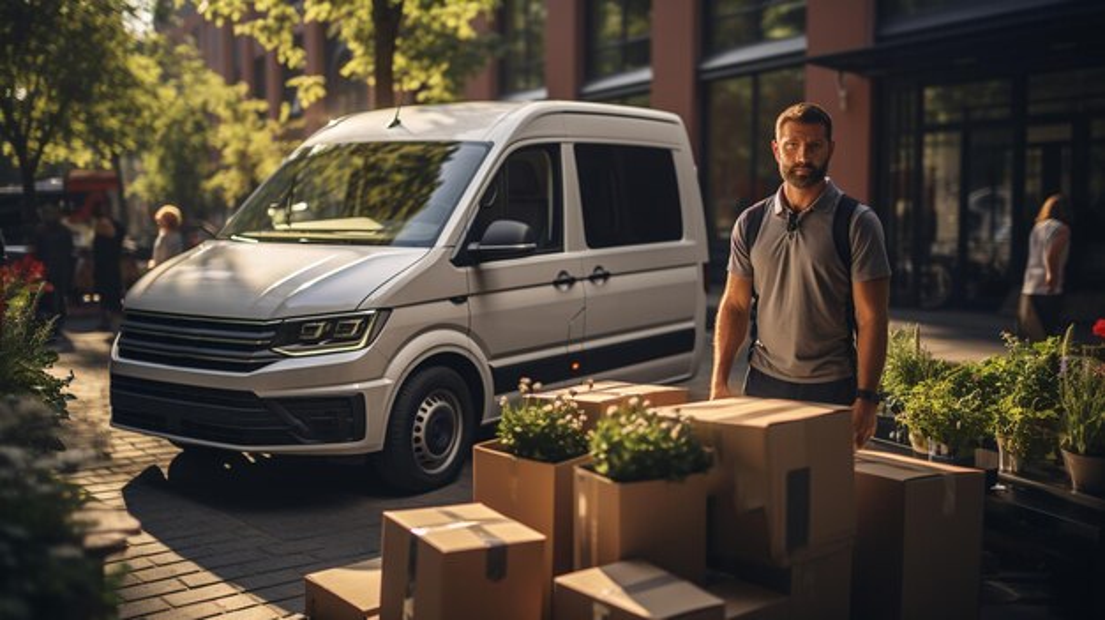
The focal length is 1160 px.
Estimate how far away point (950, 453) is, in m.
5.184
